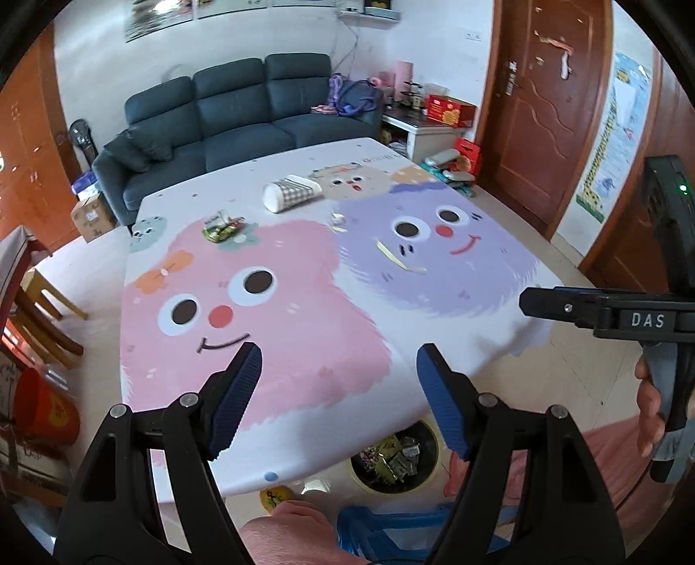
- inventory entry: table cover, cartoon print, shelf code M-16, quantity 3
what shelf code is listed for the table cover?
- the table cover's shelf code is M-16.
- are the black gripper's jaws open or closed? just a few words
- they're wide open
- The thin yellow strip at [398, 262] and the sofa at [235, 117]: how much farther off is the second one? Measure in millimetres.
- about 1349 mm
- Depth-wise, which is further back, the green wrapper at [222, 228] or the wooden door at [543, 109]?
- the wooden door
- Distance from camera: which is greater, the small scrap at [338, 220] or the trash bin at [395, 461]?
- the trash bin
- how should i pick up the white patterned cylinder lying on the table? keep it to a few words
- grip gently around its middle
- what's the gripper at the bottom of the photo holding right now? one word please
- nothing
